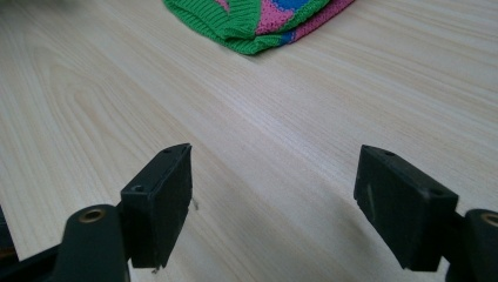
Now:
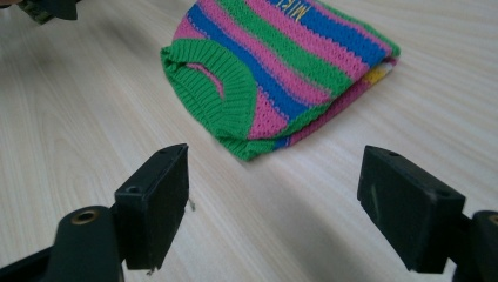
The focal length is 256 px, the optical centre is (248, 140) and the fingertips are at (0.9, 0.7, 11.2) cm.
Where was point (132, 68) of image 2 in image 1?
[129, 5]
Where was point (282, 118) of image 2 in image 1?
[287, 11]
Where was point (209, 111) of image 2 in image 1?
[215, 22]
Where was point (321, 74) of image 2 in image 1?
out of view
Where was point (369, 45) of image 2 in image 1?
out of view
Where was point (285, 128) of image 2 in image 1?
[292, 17]
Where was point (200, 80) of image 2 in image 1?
[202, 2]
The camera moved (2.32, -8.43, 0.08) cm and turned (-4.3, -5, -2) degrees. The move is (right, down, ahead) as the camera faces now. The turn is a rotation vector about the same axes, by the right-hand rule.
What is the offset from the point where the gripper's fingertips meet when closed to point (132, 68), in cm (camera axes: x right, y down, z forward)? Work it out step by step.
Same point in image 1: (129, 5)
Lens distortion: small
With the camera's turn undone = (129, 5) rotated by (4.3, 5, 2) degrees = (156, -19)
Parallax in y = -19 − 68 = -87 px
Pixels from centre = -19 − 140 = -159 px
Depth = (focal length × move down − pixels from centre × move ahead) / parallax = (256 × (-8.43) − (-159) × 0.08) / (-87) = (-2158.08 − (-12.72)) / (-87) = -2145.36 / (-87) = 24.7 cm
Right of the camera = (x − centre x) × depth / focal length = (132 − 248) × 24.7 / 256 = -11.2 cm
Down from the camera = (y − centre y) × depth / focal length = (68 − 140) × 24.7 / 256 = -6.9 cm
From the fingertips = (right, down, depth) − fingertips = (-11.2, -6.9, 24.7) − (0.9, 0.7, 11.2) = (-12.1, -7.6, 13.5) cm
Is that point where the fingertips would close? no
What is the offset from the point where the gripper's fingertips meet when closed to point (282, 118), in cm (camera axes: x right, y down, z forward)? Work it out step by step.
Same point in image 1: (287, 11)
Lens distortion: small
With the camera's turn undone = (287, 11) rotated by (4.3, 5, 2) degrees = (318, -15)
Parallax in y = -15 − 118 = -133 px
Pixels from centre = -15 − 140 = -155 px
Depth = (focal length × move down − pixels from centre × move ahead) / parallax = (256 × (-8.43) − (-155) × 0.08) / (-133) = (-2158.08 − (-12.4)) / (-133) = -2145.68 / (-133) = 16.1 cm
Right of the camera = (x − centre x) × depth / focal length = (282 − 248) × 16.1 / 256 = 2.1 cm
Down from the camera = (y − centre y) × depth / focal length = (118 − 140) × 16.1 / 256 = -1.4 cm
From the fingertips = (right, down, depth) − fingertips = (2.1, -1.4, 16.1) − (0.9, 0.7, 11.2) = (1.2, -2.1, 4.9) cm
Is that point where the fingertips would close? no
